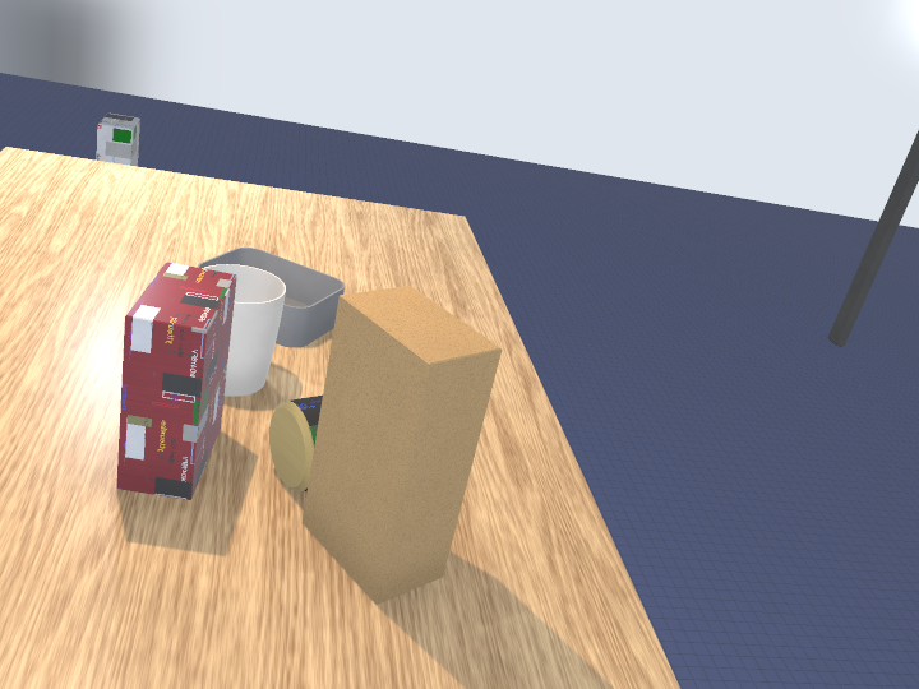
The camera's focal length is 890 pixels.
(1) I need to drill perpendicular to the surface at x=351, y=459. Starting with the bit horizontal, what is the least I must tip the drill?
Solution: around 0°
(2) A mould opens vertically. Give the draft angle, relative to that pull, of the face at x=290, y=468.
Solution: around 0°
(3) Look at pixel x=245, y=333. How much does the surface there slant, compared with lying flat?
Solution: around 86°
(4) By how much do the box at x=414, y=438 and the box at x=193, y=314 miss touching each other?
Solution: around 3.1 inches
